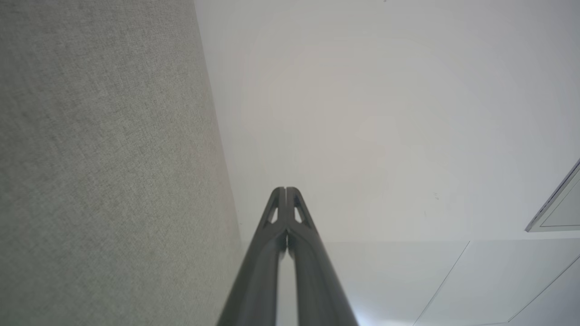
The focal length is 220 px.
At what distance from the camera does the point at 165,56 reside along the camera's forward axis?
230 millimetres

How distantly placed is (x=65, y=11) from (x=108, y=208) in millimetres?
129

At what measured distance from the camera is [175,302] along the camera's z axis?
0.242m

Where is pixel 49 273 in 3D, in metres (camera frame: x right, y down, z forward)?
(-0.138, 0.058, 0.119)

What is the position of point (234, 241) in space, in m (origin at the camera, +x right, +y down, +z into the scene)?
(-0.121, 0.150, 0.488)

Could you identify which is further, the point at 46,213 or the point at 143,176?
the point at 143,176

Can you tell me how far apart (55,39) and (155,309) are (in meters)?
0.227

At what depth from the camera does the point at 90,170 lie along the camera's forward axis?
14.3cm

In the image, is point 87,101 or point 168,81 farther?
point 168,81

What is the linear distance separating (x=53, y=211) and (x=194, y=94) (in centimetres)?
23.1

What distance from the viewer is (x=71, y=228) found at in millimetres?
131

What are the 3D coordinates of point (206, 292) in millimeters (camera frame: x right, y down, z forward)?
(-126, 181, 331)

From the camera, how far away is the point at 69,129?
0.129 meters

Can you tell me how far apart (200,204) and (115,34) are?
0.693 ft

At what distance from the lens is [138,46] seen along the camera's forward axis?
186mm

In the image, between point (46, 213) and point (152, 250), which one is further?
point (152, 250)

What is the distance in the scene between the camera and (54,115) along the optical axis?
12.0 cm

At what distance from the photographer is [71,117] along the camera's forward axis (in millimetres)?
130

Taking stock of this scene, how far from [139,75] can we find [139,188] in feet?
0.321

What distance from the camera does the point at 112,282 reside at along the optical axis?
16.1 centimetres

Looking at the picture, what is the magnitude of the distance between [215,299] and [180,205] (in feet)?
0.685
